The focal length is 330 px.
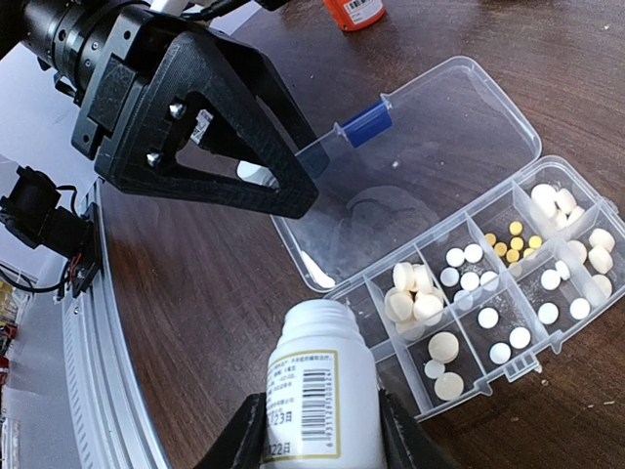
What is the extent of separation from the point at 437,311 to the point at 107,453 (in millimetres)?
274

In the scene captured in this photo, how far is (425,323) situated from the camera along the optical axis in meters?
0.121

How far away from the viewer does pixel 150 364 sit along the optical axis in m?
0.212

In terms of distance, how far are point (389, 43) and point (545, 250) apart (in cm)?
22.0

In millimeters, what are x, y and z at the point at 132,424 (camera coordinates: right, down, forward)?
(-139, 144, 193)

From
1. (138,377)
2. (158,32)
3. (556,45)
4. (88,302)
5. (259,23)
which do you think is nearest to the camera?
(158,32)

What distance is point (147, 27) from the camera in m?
0.092

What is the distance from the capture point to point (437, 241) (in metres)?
0.138

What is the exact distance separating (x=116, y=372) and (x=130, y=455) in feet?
0.253

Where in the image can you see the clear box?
[520,363]

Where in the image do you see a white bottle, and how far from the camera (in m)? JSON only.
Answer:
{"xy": [317, 376], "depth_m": 0.077}

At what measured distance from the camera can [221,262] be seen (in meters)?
0.221

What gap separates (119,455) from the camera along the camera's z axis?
183mm

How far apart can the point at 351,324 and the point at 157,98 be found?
0.326 ft

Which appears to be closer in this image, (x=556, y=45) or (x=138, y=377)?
(x=556, y=45)

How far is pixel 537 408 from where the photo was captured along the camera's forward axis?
0.091 metres

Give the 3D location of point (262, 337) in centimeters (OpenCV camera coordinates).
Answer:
(-3.0, 5.7, 17.3)

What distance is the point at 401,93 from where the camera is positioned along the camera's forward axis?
148 mm

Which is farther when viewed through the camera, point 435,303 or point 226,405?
point 226,405
